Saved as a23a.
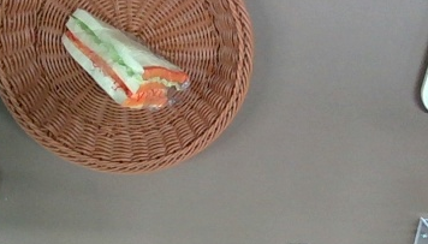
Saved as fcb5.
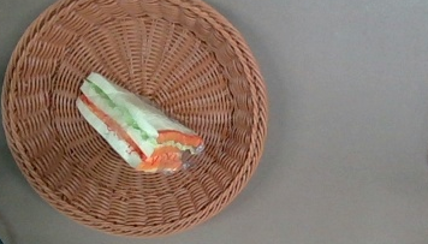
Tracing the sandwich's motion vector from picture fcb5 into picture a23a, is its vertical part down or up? up
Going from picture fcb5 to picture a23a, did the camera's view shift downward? yes
